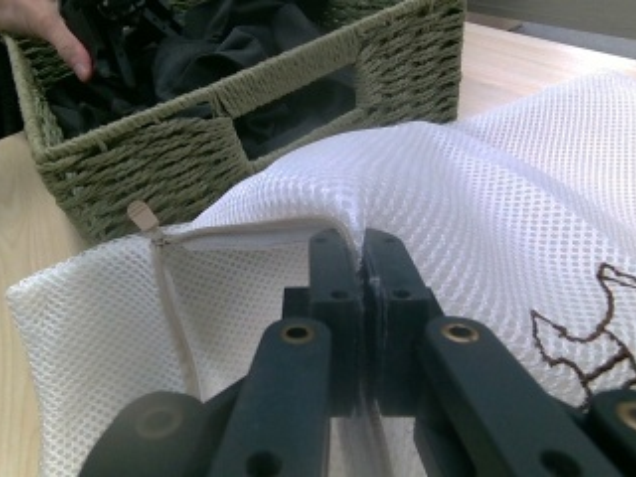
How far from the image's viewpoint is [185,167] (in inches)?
8.60

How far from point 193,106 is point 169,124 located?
0.014 metres

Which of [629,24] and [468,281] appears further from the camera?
[629,24]

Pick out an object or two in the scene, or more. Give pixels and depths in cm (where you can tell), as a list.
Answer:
- white mesh bag (529, 209)
- zipper (167, 305): 16.0 cm
- woven basket (191, 150): 21.5 cm

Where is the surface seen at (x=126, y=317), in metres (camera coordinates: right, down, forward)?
(-0.070, 0.029, 0.156)

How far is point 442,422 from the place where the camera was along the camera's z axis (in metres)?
0.067

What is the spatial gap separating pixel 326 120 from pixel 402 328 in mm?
216

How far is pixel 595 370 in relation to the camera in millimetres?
139

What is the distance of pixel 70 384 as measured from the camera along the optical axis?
0.147 metres

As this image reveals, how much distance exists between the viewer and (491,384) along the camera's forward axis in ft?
0.194

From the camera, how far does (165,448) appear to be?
0.167ft

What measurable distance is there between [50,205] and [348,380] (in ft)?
1.277

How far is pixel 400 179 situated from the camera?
6.71 inches

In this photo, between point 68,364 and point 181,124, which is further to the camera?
point 181,124

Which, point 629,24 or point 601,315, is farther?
point 629,24

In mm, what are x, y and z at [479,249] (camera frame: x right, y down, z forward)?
(62, 4, 165)

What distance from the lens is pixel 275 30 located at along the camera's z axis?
13.35 inches
